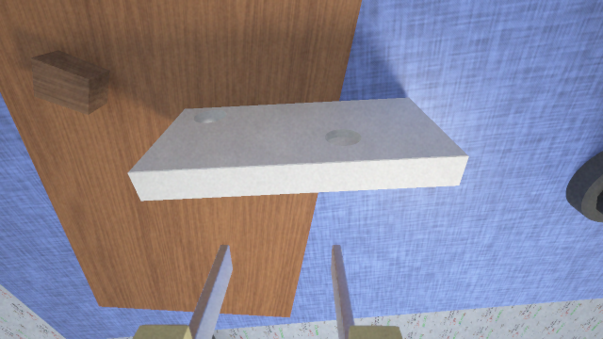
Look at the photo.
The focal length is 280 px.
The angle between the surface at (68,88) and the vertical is 90 degrees.
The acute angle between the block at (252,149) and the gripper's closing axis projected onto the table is 2 degrees.
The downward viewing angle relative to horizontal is 56 degrees.
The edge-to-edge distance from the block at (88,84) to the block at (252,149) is 5.8 cm.
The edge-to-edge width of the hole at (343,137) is 2.3 cm.
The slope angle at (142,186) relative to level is 0 degrees.
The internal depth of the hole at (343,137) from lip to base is 0.6 cm.
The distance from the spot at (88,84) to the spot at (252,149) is 13.1 cm.
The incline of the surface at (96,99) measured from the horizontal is 90 degrees.
